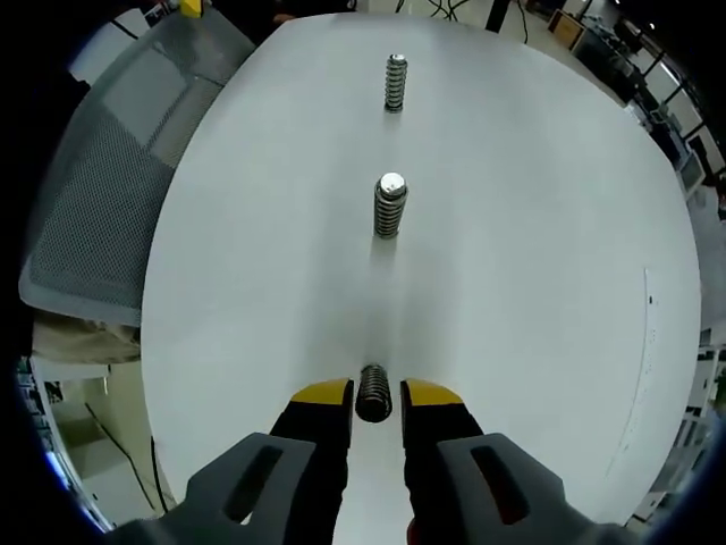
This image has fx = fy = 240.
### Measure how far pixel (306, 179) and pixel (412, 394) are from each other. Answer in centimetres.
15.7

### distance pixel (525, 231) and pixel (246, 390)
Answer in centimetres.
24.1

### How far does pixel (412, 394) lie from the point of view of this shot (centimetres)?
9.3

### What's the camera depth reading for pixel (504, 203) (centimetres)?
16.2

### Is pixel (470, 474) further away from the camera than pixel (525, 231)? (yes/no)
no

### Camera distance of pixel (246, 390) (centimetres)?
14.2

